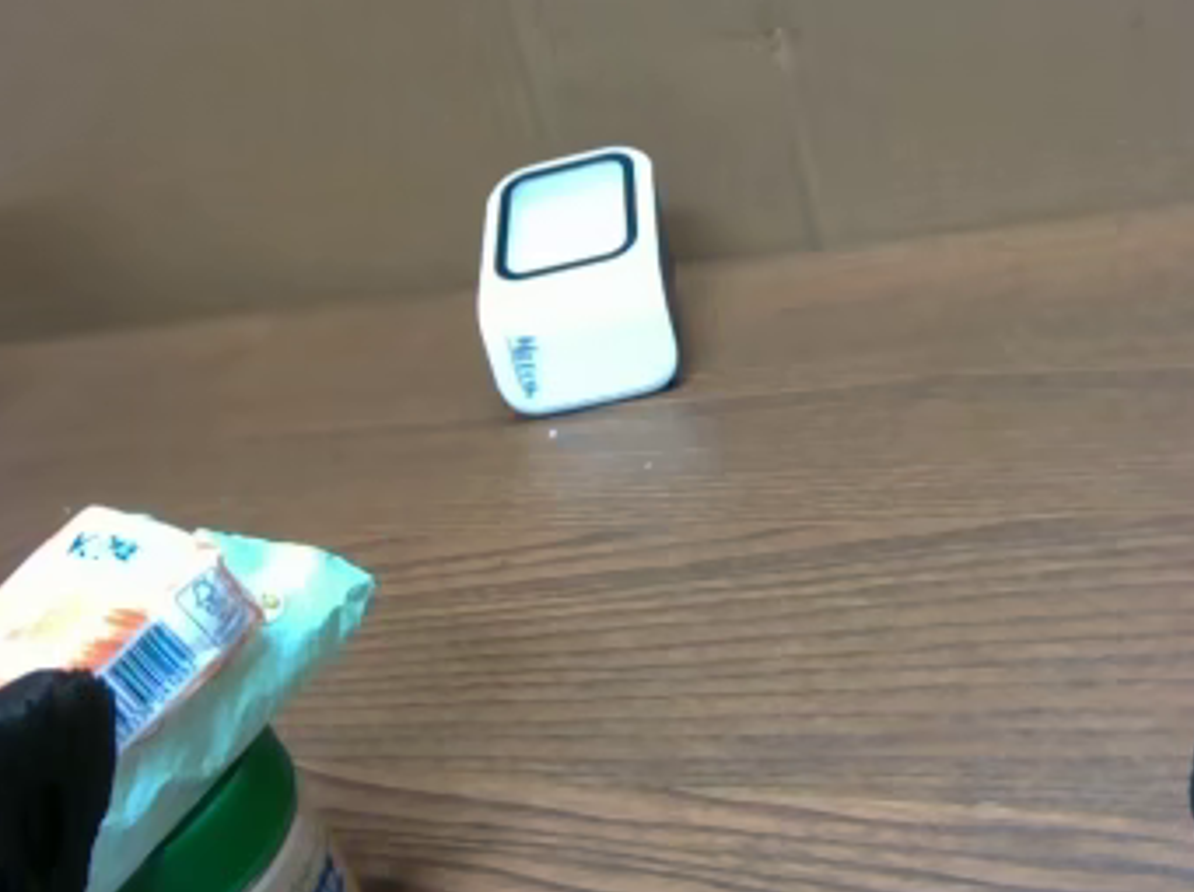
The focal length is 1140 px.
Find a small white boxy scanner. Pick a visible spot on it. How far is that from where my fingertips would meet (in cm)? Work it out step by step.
Where the fingertips would meet: at (656, 734), depth ≈ 9.5 cm
Small white boxy scanner: at (579, 334), depth ≈ 53.3 cm
Forward = object depth - fingertip depth = 53.3 - 9.5 = 43.8 cm
Right of the fingertips ≈ -3.7 cm
Down from the fingertips ≈ -2.7 cm
Distance = √(forward² + right² + down²) = √(43.8² + (-3.7)² + (-2.7)²) = 44.0 cm
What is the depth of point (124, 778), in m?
0.232
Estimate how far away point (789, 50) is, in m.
0.609
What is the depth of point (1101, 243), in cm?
56.9
